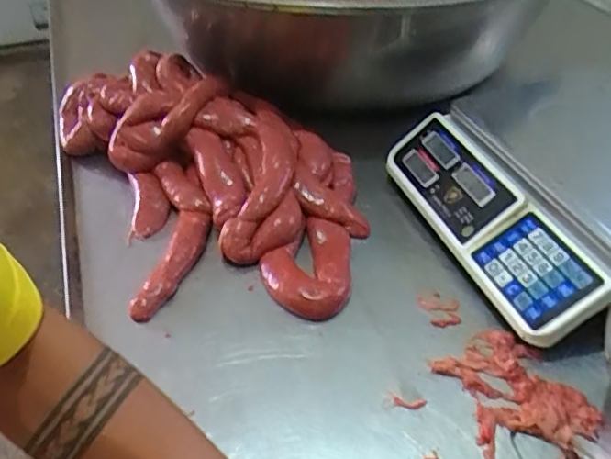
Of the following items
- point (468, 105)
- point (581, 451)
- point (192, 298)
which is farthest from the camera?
point (468, 105)

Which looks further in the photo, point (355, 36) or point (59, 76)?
point (59, 76)

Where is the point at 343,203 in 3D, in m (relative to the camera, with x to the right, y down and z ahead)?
(0.045, -0.031, 0.709)

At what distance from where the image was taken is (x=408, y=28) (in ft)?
2.490

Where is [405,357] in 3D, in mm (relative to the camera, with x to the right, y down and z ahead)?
(96, 123, 573)

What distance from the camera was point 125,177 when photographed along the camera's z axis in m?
0.780

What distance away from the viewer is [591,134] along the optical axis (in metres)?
0.922

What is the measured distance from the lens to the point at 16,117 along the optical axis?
216.2 cm

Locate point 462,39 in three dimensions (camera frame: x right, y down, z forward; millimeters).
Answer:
(185, -223, 700)

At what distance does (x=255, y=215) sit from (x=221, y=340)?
0.152 meters

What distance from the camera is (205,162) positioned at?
2.397 feet

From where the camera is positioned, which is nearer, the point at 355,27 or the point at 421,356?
the point at 421,356

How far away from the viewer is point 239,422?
52.6cm

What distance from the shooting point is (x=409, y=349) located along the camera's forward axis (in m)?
0.583

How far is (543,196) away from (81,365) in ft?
1.562

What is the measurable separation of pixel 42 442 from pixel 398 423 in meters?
0.294

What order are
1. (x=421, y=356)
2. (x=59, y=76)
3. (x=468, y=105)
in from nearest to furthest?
1. (x=421, y=356)
2. (x=468, y=105)
3. (x=59, y=76)

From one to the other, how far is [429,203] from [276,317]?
8.96 inches

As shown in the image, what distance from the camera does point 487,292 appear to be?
0.615 m

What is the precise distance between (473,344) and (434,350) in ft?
0.132

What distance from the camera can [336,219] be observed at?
70.0 centimetres

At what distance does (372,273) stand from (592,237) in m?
0.228

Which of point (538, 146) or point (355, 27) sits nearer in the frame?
point (355, 27)
